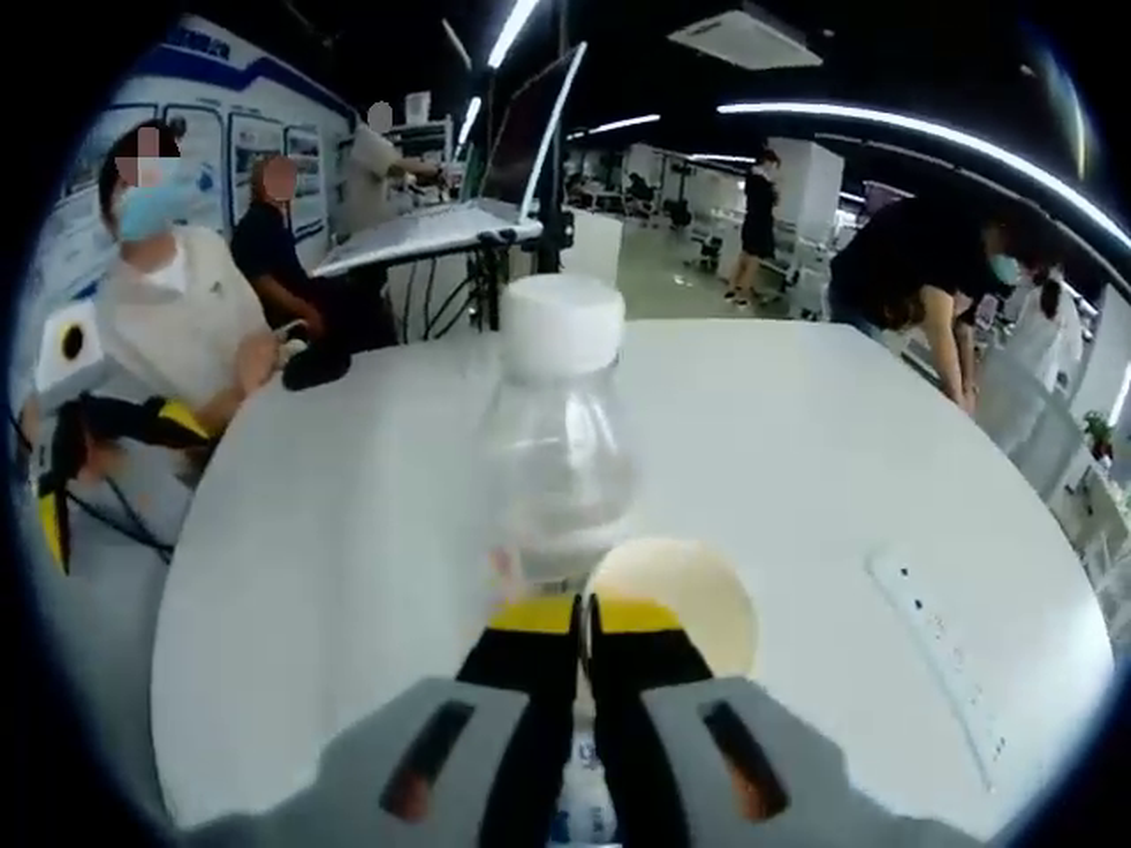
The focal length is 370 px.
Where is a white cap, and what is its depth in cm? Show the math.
Pixel: (562, 318)
Endpoints: (502, 325), (622, 325)
Size in pixels = 622 - 502 = 120 px
Actual size ~ 3.0 cm
Distance from the camera = focal length * actual size / size in pixels = 370 * 3.0 / 120 = 9.2 cm
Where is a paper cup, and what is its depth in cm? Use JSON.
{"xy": [690, 578], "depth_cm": 11.3}
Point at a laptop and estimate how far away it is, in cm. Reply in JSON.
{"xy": [500, 207], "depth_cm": 42.8}
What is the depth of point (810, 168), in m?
3.34
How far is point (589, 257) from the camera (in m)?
1.74
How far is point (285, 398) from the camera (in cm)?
34.2
